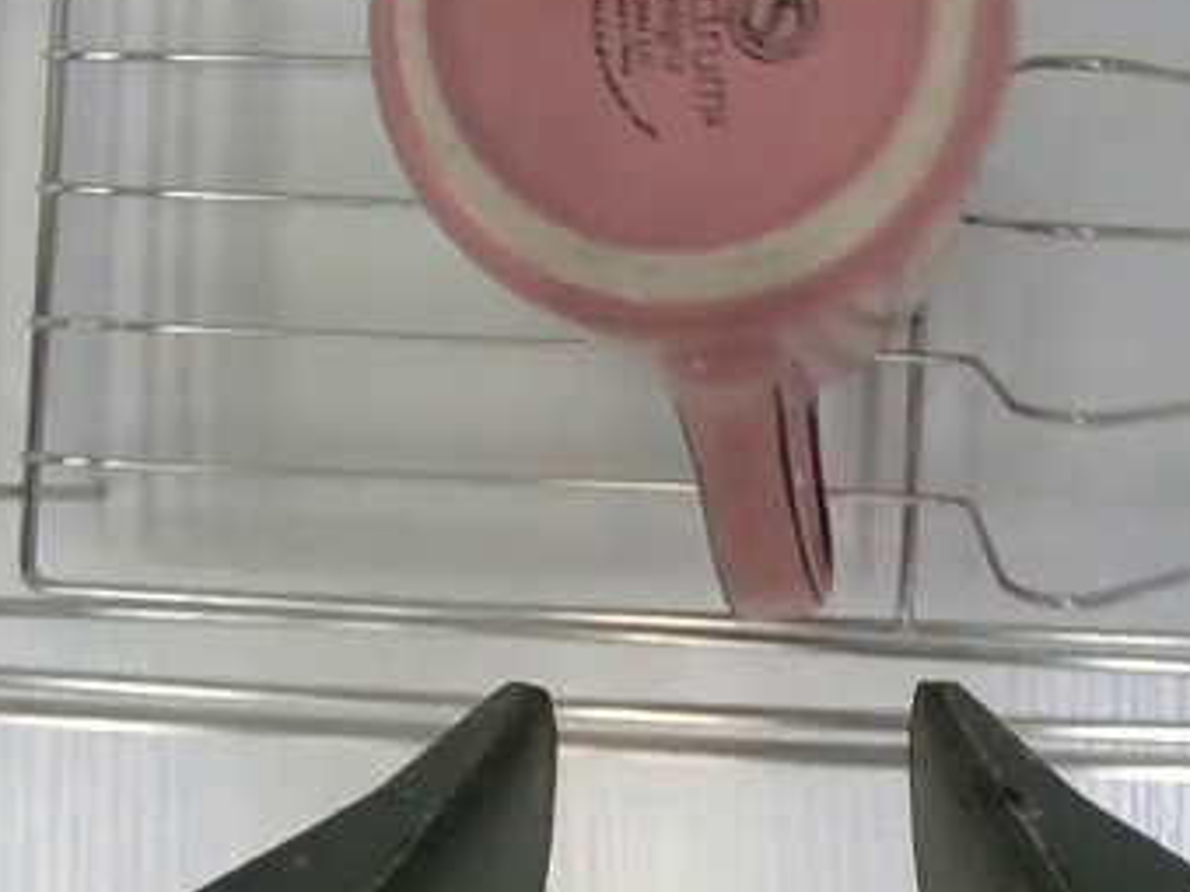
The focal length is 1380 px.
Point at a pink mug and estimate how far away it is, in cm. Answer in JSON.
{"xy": [687, 36], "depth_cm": 17.6}
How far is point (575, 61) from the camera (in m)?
0.176
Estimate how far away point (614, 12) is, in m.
0.176
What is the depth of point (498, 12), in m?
0.176
